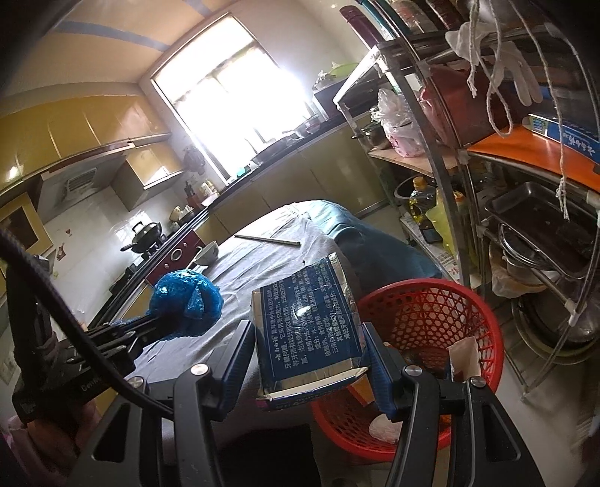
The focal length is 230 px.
Tell me the distance from the viewpoint to the flat blue carton located at column 309, row 329. Use metres.
=> 0.10
How far into the scene is the red basket located at column 484, row 318, counting from the camera? Use metres.
=> 0.19
How far back from the lens is point column 200, row 183? Use metres.
=> 2.13
Is point column 390, row 172 farther from the camera than point column 297, row 98, or is it the other way around?
=> point column 297, row 98
Point column 332, row 133 vs point column 375, row 427: is the first one farther from the camera?
=> Yes
Give me the range from the camera to point column 267, row 128. Use metres.
=> 1.97
How far does point column 146, row 112 lie from the point of view of this shot? Use metres.
=> 1.58
